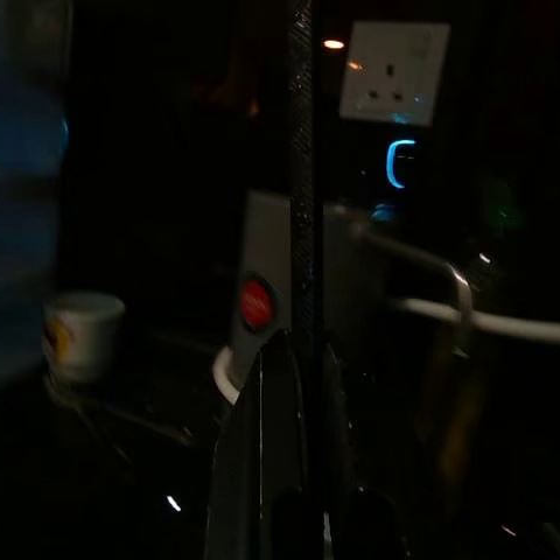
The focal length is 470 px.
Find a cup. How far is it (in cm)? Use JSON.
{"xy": [79, 333], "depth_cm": 48.4}
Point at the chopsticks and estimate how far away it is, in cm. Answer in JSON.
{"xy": [299, 153], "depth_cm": 9.8}
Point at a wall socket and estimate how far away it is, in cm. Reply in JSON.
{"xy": [393, 70], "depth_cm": 43.6}
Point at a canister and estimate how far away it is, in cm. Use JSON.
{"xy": [259, 293], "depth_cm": 37.4}
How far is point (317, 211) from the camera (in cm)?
9.6
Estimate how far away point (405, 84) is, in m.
0.433
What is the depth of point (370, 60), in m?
0.442
